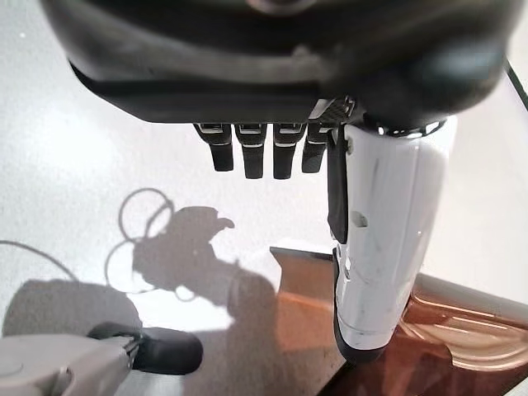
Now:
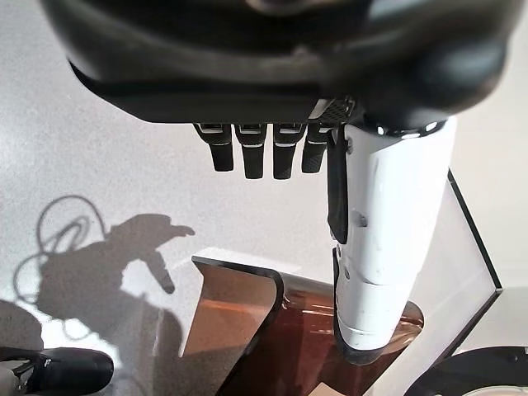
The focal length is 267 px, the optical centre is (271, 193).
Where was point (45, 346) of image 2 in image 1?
[144, 326]
